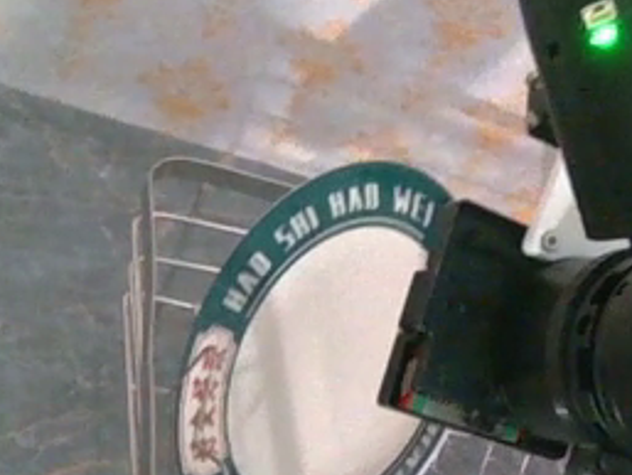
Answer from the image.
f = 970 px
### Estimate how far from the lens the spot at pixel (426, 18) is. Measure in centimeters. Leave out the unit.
63.5

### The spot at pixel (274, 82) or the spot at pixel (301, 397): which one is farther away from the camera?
spot at pixel (274, 82)

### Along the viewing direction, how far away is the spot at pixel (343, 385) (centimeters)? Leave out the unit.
41.4

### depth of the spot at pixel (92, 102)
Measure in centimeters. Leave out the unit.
66.0

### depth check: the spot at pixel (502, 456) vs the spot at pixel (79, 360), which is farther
spot at pixel (502, 456)

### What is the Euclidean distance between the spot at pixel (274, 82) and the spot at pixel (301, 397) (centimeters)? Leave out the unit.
29.2

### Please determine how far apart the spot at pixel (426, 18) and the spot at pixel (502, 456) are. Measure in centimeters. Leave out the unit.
28.6

